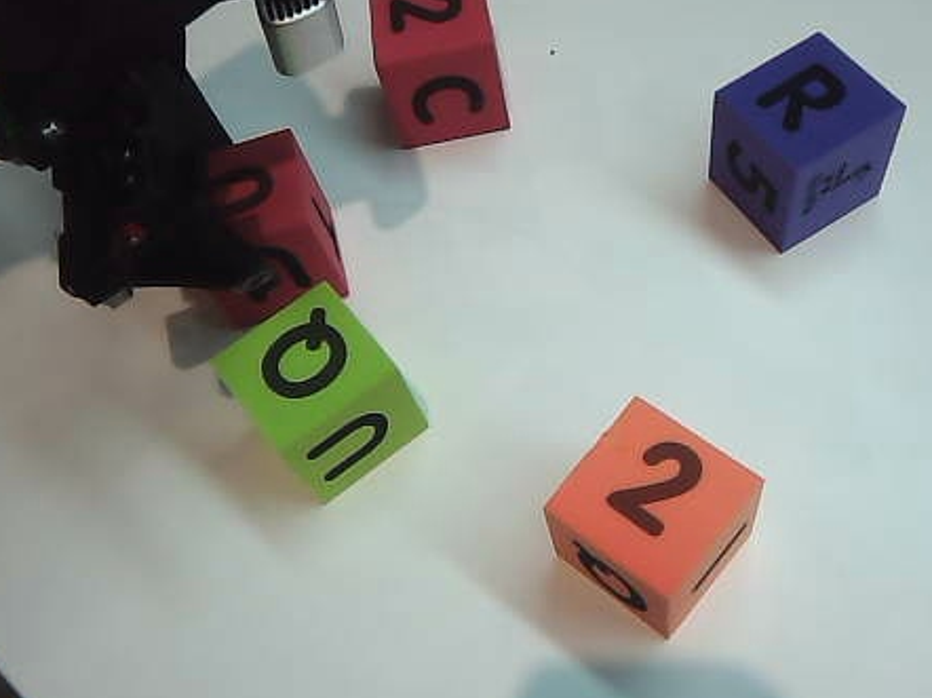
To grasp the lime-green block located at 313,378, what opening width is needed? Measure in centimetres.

5.0

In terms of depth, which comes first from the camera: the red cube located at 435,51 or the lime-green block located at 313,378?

lime-green block

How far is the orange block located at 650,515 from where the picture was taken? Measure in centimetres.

30.1

